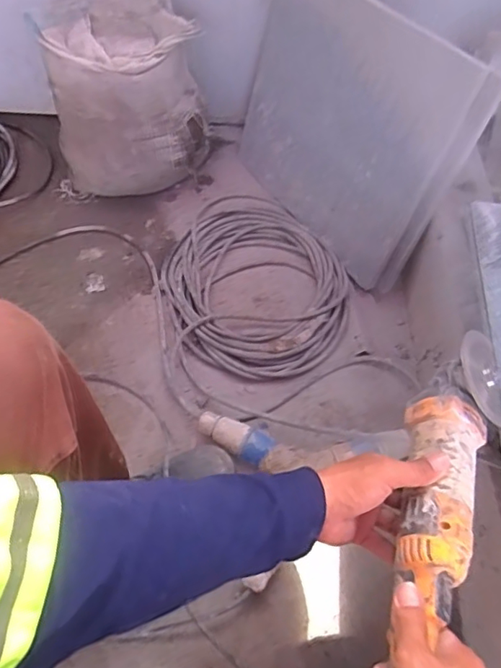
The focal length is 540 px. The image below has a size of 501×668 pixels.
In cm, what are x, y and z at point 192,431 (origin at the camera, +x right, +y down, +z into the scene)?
(-9.1, 15.4, 85.2)

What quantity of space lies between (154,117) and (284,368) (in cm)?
54.7

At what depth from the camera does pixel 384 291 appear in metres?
0.992

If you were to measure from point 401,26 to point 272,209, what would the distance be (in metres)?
0.418

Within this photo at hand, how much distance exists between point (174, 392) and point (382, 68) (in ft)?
2.070

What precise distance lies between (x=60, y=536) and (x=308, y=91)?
91.7 cm

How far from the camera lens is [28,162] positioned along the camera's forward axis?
1244mm

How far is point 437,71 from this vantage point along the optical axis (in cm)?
78.1

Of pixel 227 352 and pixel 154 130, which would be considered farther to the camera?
pixel 154 130

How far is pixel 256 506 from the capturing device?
0.437m

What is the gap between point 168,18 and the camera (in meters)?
0.991

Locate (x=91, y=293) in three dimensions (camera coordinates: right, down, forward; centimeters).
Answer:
(-30.0, -7.6, 100.5)

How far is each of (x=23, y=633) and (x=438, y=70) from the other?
0.831m

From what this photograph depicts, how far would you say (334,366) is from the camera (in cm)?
93.4

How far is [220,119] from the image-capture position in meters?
1.261

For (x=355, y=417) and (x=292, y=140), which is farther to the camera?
(x=292, y=140)

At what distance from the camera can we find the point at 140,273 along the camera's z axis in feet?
3.385

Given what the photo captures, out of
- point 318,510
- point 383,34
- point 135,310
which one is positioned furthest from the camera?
point 135,310

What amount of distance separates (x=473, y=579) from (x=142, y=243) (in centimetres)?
80.4

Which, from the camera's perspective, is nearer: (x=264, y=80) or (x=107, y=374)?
(x=107, y=374)

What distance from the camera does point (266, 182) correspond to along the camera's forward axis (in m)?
1.163

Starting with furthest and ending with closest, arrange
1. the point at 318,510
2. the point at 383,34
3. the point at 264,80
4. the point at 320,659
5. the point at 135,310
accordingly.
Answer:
the point at 264,80
the point at 135,310
the point at 383,34
the point at 320,659
the point at 318,510

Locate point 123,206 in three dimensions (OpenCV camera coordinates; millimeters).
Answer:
(-272, -273, 1142)
